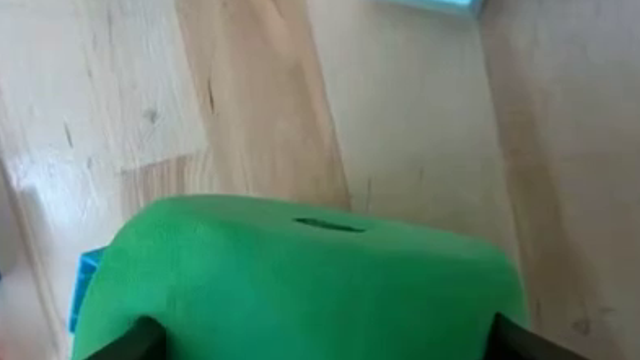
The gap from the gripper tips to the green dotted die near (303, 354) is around 3 cm.
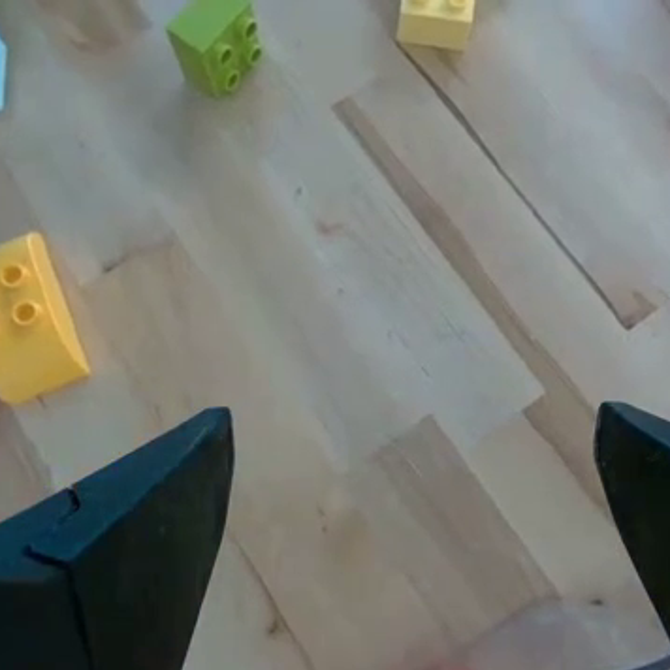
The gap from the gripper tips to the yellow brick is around 18 cm.
